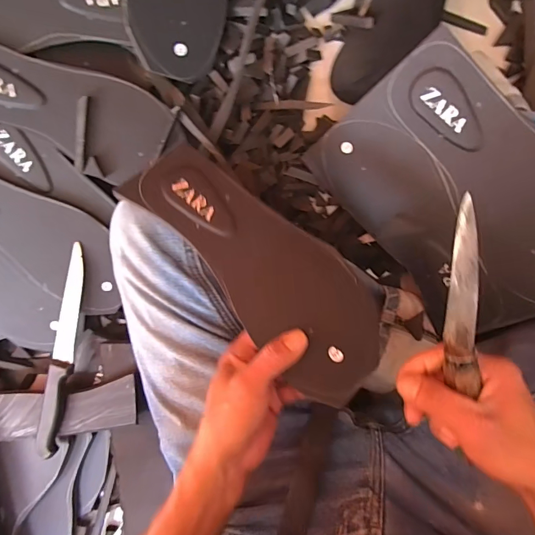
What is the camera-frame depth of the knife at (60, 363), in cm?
44.6
